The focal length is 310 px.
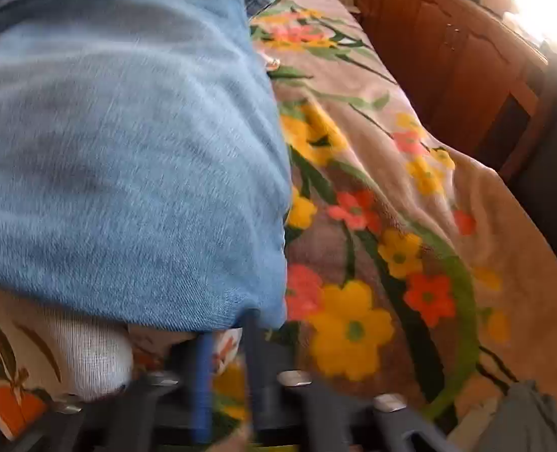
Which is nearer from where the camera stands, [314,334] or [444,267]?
[314,334]

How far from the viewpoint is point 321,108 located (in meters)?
0.512

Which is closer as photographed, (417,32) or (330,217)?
(330,217)

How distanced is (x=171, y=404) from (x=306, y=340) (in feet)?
0.794

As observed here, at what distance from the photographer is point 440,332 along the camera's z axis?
11.77 inches

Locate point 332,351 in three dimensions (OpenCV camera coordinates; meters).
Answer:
(0.055, 0.121, 0.283)

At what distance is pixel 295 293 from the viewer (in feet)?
1.029

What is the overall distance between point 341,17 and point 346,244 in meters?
0.946

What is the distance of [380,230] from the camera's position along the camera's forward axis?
0.375 meters

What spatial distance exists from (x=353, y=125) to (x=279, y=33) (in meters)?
0.428

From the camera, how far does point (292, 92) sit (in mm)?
535

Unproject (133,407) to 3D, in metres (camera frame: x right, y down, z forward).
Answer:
(-0.030, 0.040, 0.054)

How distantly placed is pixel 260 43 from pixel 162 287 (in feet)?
2.482

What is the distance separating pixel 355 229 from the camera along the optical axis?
37.2cm

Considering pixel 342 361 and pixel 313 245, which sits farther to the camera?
pixel 313 245

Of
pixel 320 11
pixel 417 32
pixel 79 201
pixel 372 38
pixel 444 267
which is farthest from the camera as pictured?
pixel 372 38

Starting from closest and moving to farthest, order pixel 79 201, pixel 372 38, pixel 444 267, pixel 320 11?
pixel 79 201, pixel 444 267, pixel 320 11, pixel 372 38

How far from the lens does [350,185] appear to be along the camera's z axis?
41.3cm

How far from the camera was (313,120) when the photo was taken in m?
0.488

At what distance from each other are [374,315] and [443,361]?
0.321 ft

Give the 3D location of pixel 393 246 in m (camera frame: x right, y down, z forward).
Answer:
(0.142, 0.024, 0.363)

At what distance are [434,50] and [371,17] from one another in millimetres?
673

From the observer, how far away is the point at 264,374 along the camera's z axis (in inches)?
2.82
